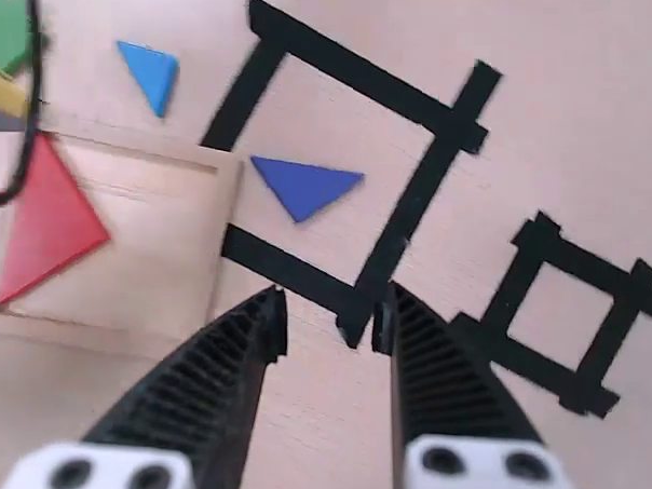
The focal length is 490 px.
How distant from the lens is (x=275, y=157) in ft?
0.921

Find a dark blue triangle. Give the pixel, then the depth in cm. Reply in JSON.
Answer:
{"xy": [302, 185], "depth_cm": 27.7}

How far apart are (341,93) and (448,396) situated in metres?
0.226

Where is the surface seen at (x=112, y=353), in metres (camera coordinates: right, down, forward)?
(-0.120, 0.061, 0.276)

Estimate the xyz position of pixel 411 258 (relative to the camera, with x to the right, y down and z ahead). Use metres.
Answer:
(0.051, 0.008, 0.296)

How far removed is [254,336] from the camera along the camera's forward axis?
10.7 cm

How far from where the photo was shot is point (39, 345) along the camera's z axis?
0.272 m

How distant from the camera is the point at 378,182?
0.953ft

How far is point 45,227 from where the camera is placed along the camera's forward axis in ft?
0.875

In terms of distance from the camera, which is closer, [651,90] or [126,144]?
[126,144]

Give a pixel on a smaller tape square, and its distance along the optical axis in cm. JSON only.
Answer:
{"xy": [578, 316], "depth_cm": 31.2}

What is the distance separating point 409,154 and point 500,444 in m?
0.231

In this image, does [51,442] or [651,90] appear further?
[651,90]

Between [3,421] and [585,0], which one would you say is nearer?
[3,421]

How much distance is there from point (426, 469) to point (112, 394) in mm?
249

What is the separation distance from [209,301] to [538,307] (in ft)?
0.654

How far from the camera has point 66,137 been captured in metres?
0.268

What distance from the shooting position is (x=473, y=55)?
29.4 centimetres

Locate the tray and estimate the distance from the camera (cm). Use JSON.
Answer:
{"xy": [158, 229], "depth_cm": 27.5}

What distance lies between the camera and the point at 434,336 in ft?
0.352
